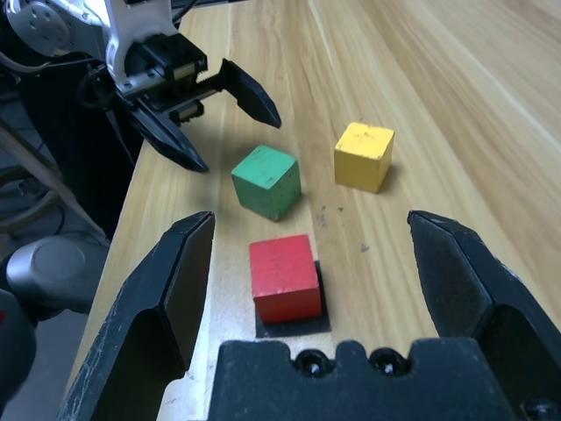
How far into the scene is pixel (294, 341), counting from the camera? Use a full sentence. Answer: From the lens, pixel (294, 341) is about 21.7 cm away.
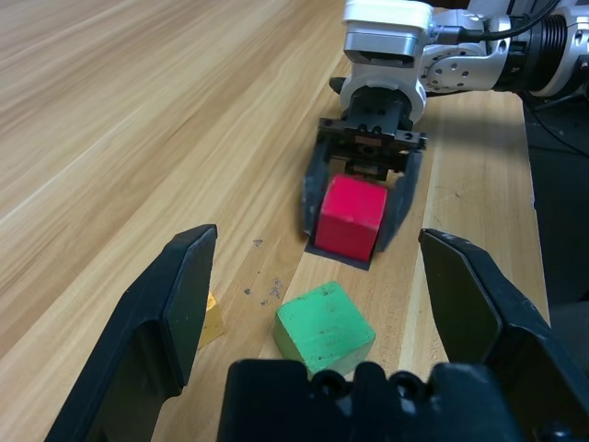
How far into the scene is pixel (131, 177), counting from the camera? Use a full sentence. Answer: From the lens, pixel (131, 177) is about 31.8 cm away.
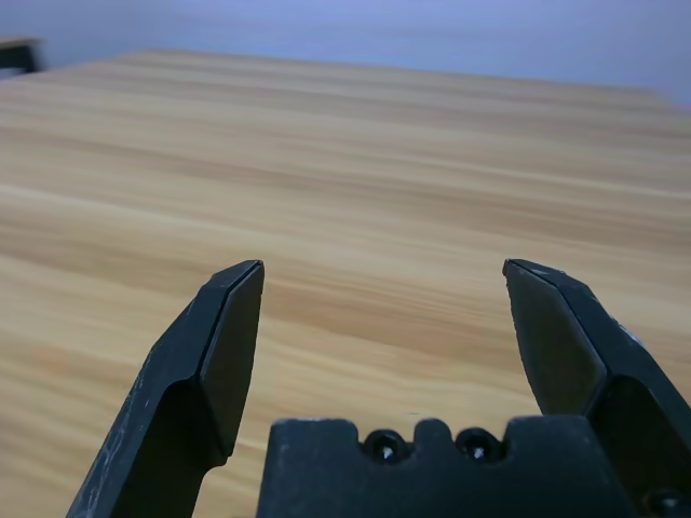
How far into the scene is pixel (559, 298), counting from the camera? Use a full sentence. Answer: From the lens, pixel (559, 298) is about 9.5 cm away.
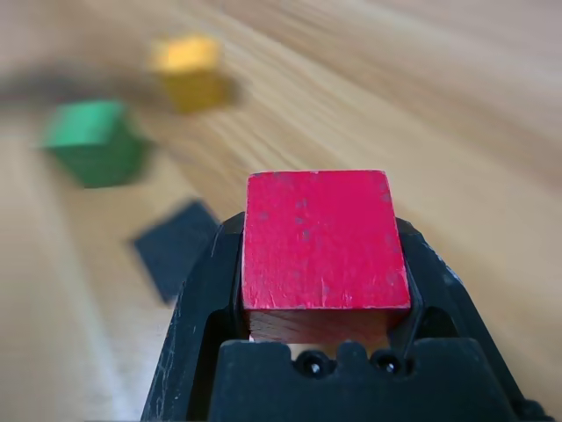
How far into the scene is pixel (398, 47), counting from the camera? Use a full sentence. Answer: From the lens, pixel (398, 47) is about 26.3 cm away.
